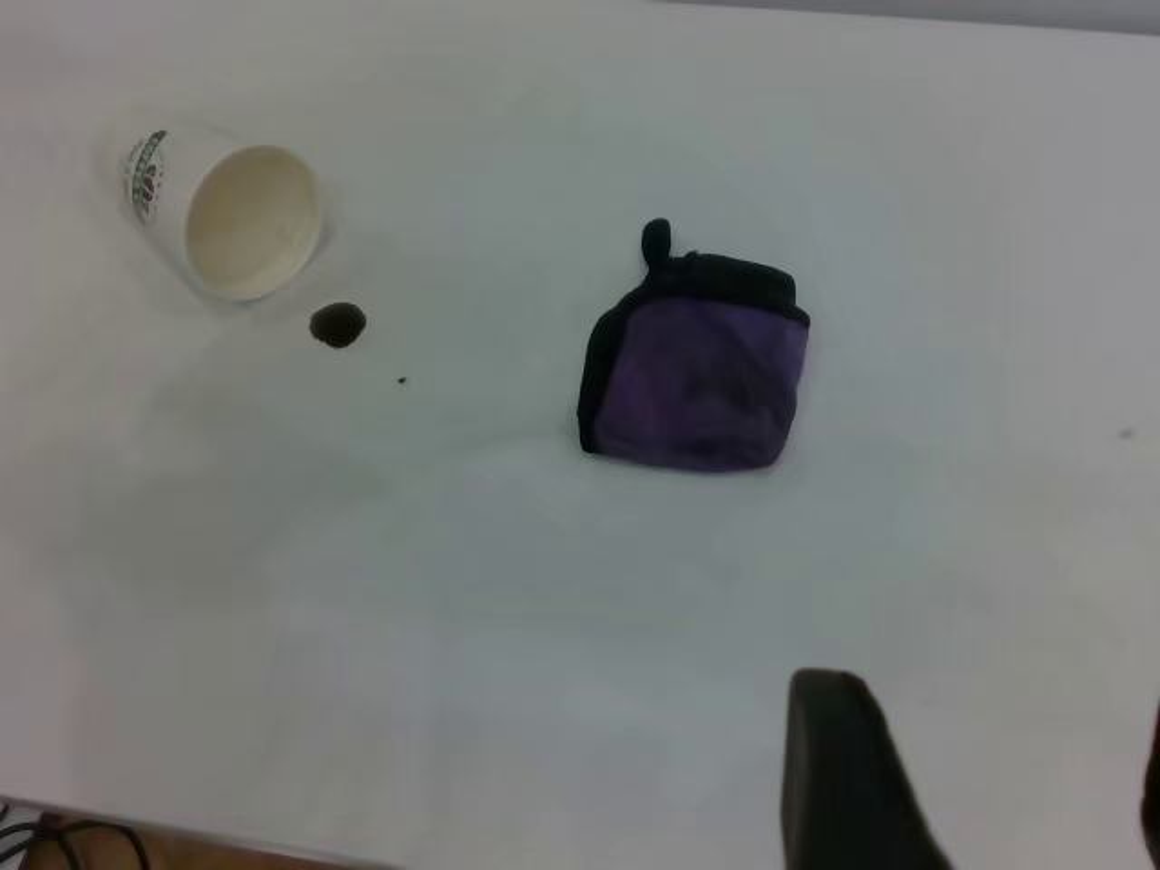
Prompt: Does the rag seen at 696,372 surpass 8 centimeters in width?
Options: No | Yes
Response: Yes

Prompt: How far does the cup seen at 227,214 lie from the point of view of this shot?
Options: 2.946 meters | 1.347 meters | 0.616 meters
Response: 0.616 meters

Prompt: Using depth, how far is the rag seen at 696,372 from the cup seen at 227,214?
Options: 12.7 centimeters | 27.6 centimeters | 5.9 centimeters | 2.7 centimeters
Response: 27.6 centimeters

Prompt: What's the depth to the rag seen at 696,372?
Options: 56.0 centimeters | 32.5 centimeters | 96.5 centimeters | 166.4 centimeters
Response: 56.0 centimeters

